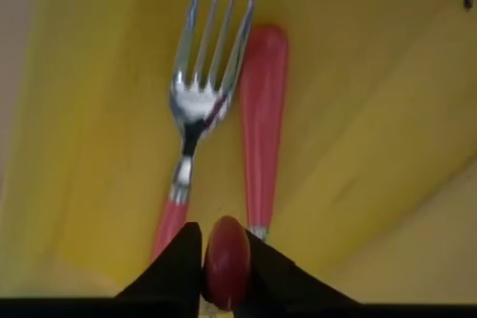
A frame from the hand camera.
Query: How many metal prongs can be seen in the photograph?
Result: Four metal prongs can be seen.
Query: How much is the width of the red-handled fork located at 226,256? Measure in centimetres. No need to be exact.
Result: 1 centimetre
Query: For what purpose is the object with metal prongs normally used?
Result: Picking up and eating food.
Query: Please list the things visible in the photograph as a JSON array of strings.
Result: ["fork with a red handle", "second item with a red handle", "yellow surface", "dark gripper", "red oval-shaped object"]
Query: Give the depth of the red-handled fork located at 226,256 relative to the camera. Measure in centimetres. No need to be exact.
Result: 8 centimetres
